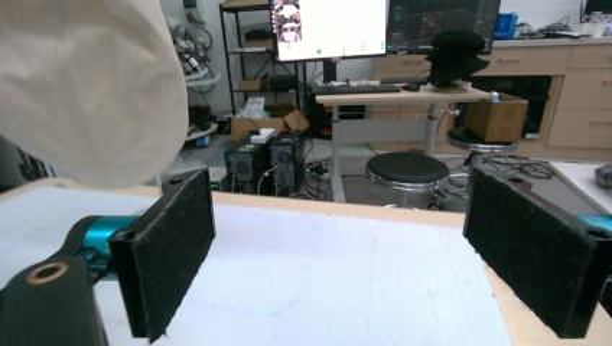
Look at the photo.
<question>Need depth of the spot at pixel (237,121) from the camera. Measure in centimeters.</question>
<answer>274.3 centimeters</answer>
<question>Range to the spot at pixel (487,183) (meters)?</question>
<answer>0.091 meters</answer>
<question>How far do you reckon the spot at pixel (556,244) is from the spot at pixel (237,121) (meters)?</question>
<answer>2.792 meters</answer>
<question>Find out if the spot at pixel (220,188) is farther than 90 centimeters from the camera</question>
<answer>Yes</answer>
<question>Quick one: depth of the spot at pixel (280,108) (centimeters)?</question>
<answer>294.7 centimeters</answer>
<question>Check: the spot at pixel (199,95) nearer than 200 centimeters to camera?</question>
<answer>No</answer>
